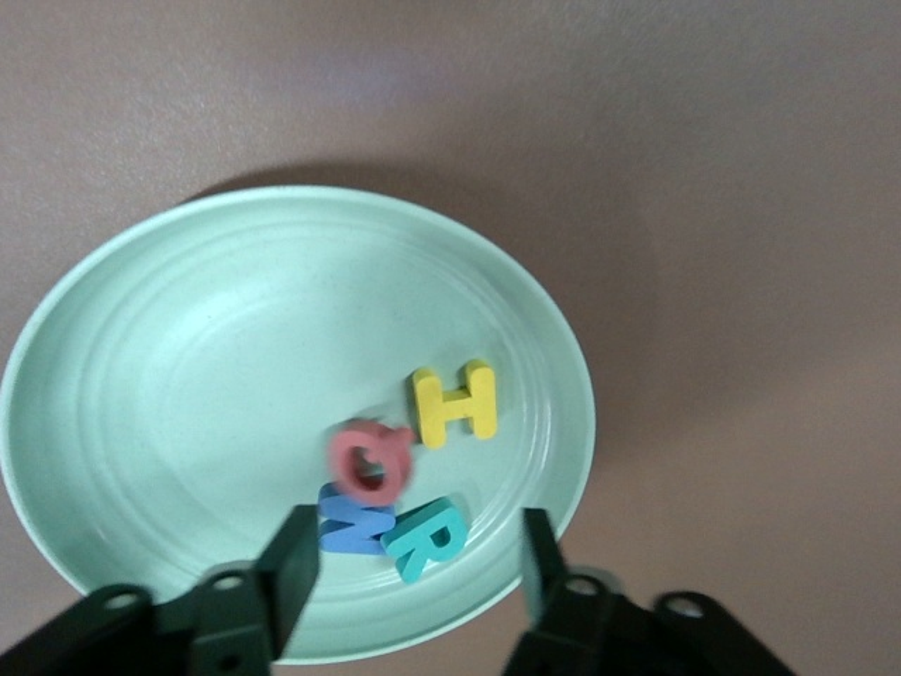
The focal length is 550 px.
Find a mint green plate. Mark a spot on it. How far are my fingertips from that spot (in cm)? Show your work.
Where the fingertips would meet: pixel (420, 550), depth: about 16.4 cm
Mint green plate: pixel (183, 379), depth: about 19.5 cm
Ahead = object depth - fingertip depth = 19.5 - 16.4 = 3.1 cm
Right of the fingertips: about -8.7 cm
Down from the fingertips: about -4.9 cm
Straight-line distance = sqrt(ahead^2 + right^2 + down^2) = sqrt(3.1^2 + (-8.7)^2 + (-4.9)^2) = 10.5 cm
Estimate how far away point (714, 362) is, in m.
0.233
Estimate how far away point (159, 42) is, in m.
0.156
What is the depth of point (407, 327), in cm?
20.0
